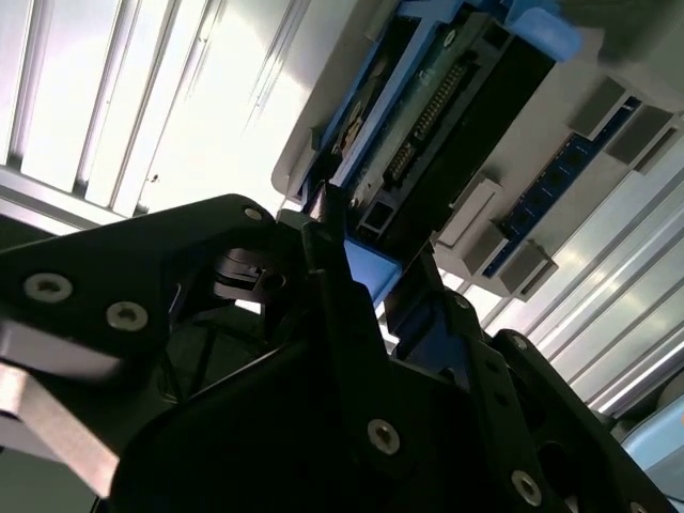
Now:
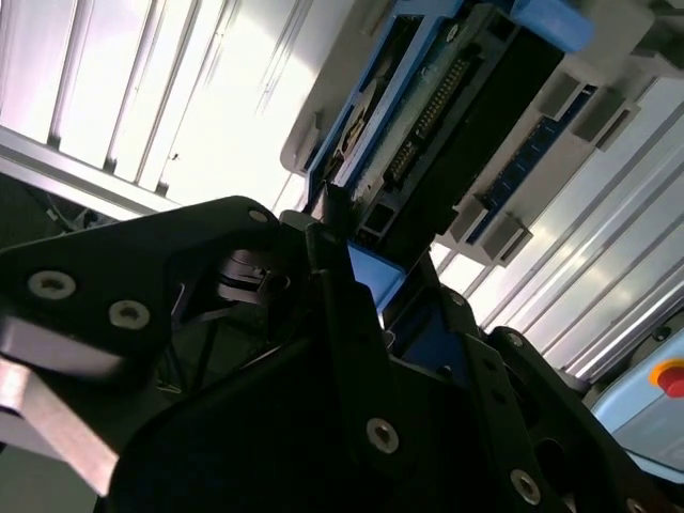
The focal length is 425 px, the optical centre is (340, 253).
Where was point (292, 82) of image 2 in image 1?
[286, 95]
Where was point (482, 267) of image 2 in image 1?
[499, 298]
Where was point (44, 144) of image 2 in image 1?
[3, 166]
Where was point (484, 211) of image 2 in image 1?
[504, 240]
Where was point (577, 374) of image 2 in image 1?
[601, 409]
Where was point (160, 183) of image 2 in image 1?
[139, 206]
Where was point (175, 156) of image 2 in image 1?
[155, 178]
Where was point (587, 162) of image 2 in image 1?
[620, 186]
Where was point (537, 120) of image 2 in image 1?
[566, 137]
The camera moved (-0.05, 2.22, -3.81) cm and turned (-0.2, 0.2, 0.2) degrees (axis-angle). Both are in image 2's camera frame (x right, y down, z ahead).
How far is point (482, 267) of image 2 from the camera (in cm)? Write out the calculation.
Match in image 1: (499, 298)
Lens distortion: small
Without the rotation = (499, 298) rotated by (0.2, -0.2, -0.2) degrees = (497, 296)
Parallax in y = 296 - 267 = 29 px
Pixels from centre = 296 - 253 = 43 px
Depth = (focal length · move down - pixels from centre · move ahead) / parallax = (425 · 2.22 - 43 · (-3.81)) / 29 = (943.5 - (-163.83)) / 29 = 1107.33 / 29 = 38.2 cm
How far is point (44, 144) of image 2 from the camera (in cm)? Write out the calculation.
Match in image 1: (3, 166)
Lens distortion: small
Without the rotation = (3, 166) rotated by (0.2, -0.2, -0.2) degrees = (0, 165)
Parallax in x = 0 - 44 = -44 px
Pixels from centre = 0 - 340 = -340 px
Depth = (focal length · move right - pixels from centre · move ahead) / parallax = (425 · (-0.05) - (-340) · (-3.81)) / (-44) = (-21.25 - 1295.4) / (-44) = -1316.65 / (-44) = 29.9 cm
